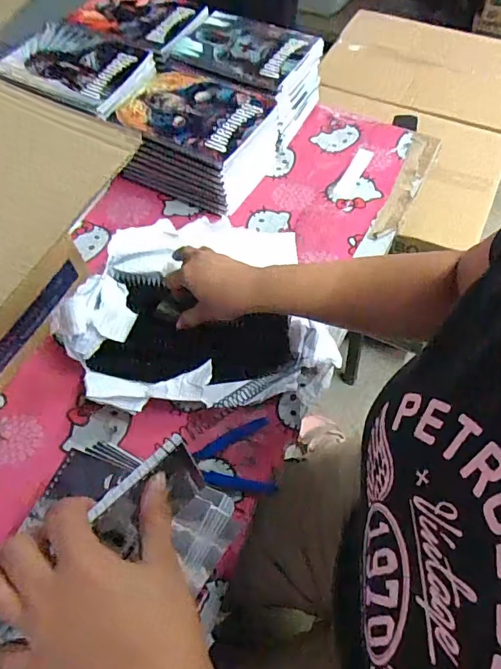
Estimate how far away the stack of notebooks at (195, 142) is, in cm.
73.7
